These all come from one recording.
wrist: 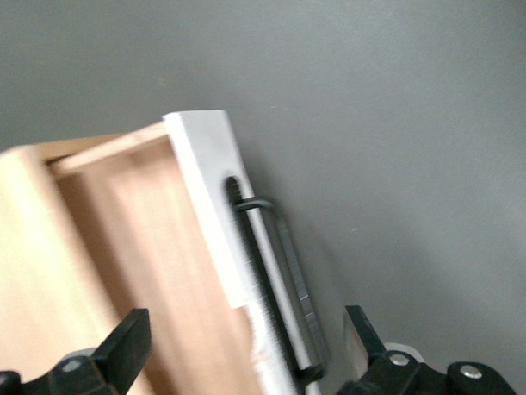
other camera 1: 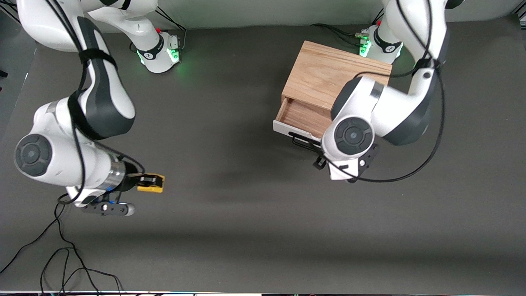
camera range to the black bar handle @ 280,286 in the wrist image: 295 mm
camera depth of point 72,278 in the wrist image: 254 mm
